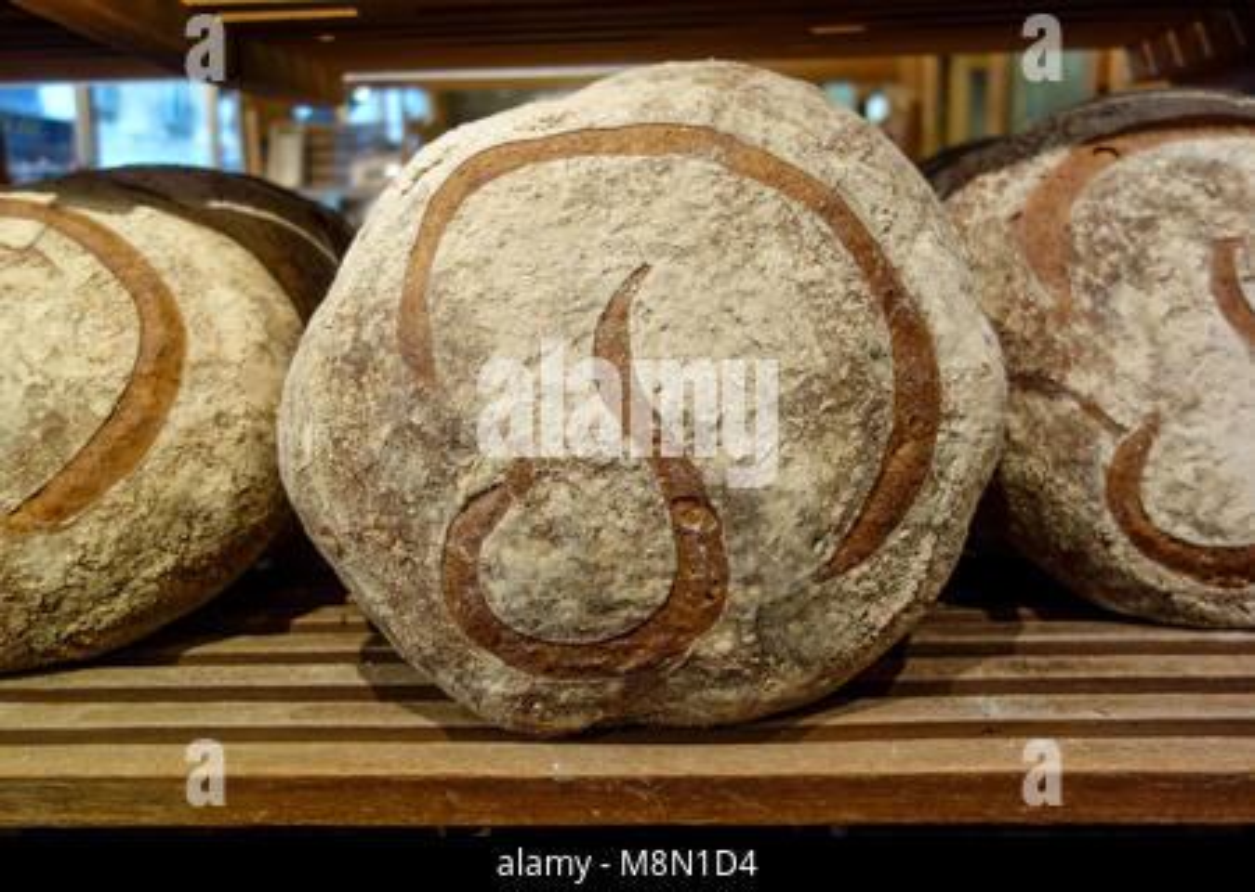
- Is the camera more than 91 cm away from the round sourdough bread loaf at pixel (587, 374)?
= nope
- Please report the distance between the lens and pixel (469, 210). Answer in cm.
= 62.8
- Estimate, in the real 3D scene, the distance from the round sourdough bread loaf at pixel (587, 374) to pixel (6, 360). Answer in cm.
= 28.4
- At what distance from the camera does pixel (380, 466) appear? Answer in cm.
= 61.6
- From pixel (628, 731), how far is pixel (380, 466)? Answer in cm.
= 15.8
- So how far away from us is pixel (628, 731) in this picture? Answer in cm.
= 63.7
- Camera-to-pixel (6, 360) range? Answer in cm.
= 67.7
